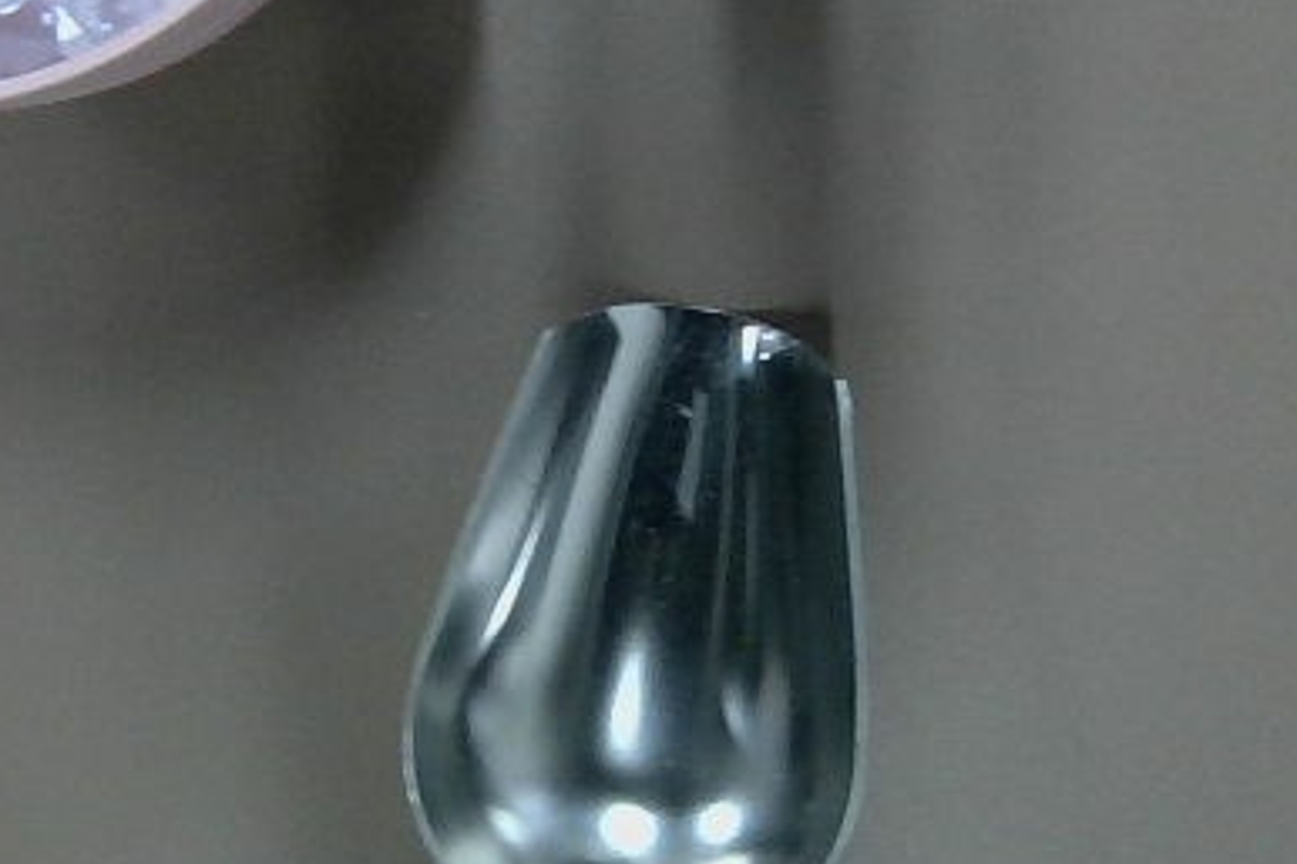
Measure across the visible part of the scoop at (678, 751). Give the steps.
Physical size ≈ 10.1 cm
Endpoints: (404, 751), (858, 751)
Size in pixels = 858 - 404 = 454 px
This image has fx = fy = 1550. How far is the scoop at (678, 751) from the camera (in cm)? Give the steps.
Depth = focal length · physical size / size in pixels = 1550 · 10.1 / 454 = 34.5 cm
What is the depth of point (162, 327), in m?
0.39
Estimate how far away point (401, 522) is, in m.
0.38
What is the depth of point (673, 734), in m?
0.34
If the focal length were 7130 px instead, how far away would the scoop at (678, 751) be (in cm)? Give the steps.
Depth = focal length · physical size / size in pixels = 7130 · 10.1 / 454 = 158.6 cm
